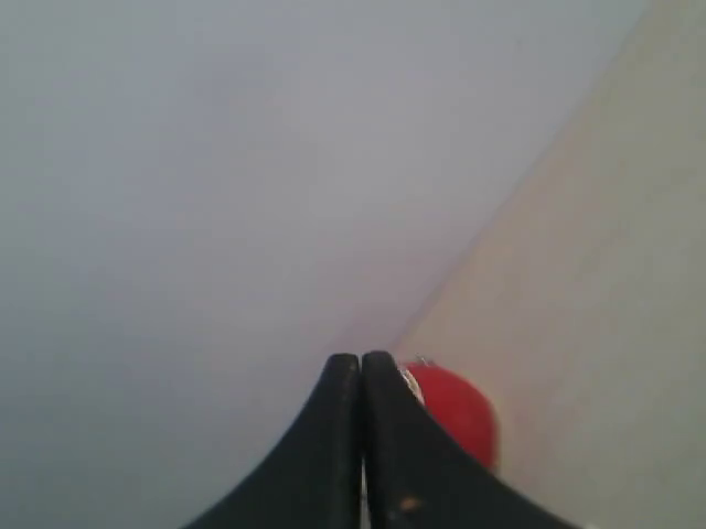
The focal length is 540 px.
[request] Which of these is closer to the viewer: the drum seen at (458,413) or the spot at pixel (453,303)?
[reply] The drum seen at (458,413).
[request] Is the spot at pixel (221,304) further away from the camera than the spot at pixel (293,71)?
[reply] Yep.
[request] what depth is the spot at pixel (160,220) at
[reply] ~482 millimetres.
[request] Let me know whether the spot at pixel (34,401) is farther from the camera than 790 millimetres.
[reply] Nope.
